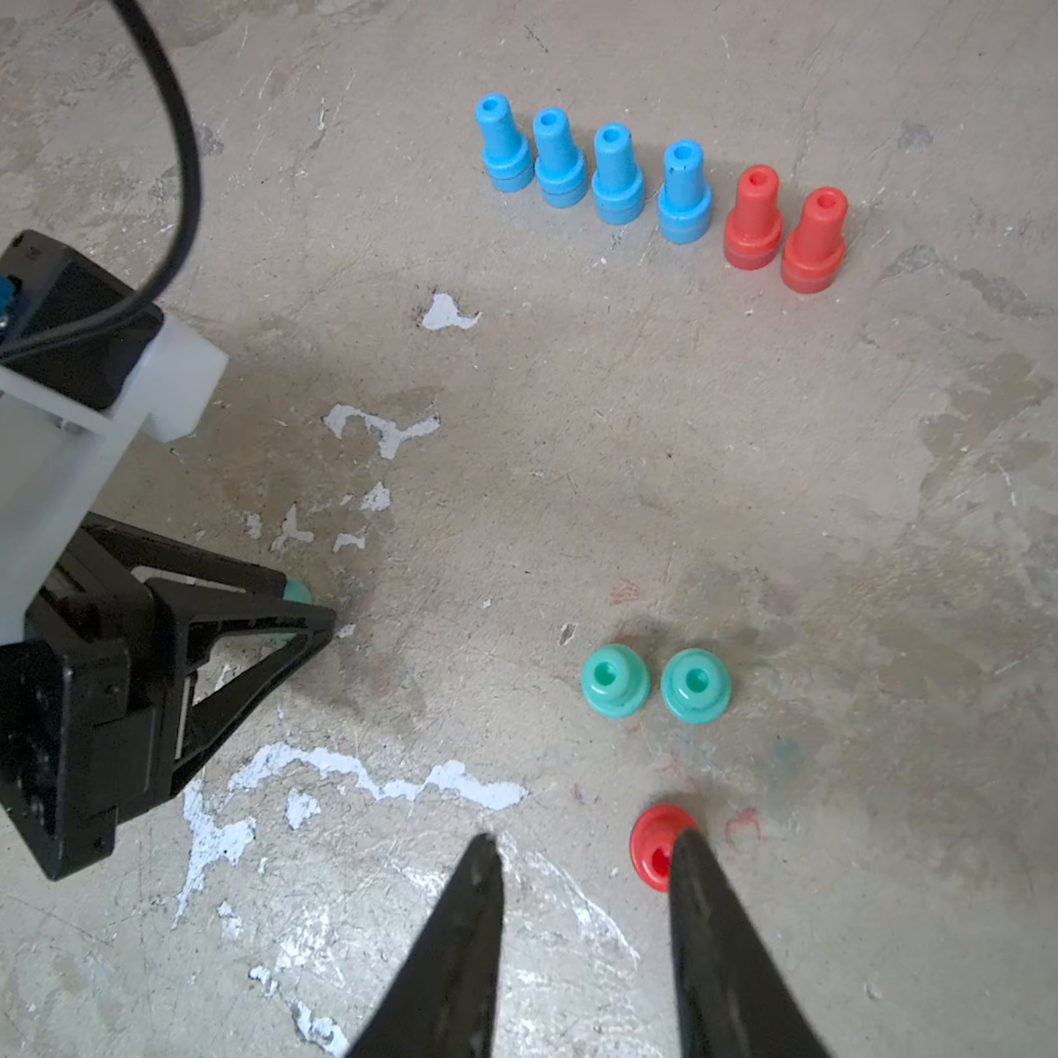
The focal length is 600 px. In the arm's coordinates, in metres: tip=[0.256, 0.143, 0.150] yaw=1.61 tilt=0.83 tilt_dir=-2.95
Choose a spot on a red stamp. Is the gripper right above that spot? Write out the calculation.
Red stamp: pixel (654, 836)
Spot straight below the gripper: (640, 811)
Gap right in the image ≈ 0.006 m
Gap up in the image ≈ -0.006 m
Image right, in the arm's axes = (cos(yaw), sin(yaw)) = (cos(1.61), sin(1.61)) = (-0.039, 0.999)
Image up, in the arm's axes = (-sin(yaw), cos(yaw)) = (-0.999, -0.039)
Move = gap right * image right + gap up * image up = 0.006 * (-0.039, 0.999) + (-0.006) * (-0.999, -0.039) = (0.006, 0.006) m
Target = tip + move = (0.256, 0.143) + (0.006, 0.006) = (0.262, 0.149) m
Length of the move = sqrt(0.006^2 + 0.006^2) = 0.008 m
Lined up (within 0.02 m)? 0.008 < 0.02, so yes
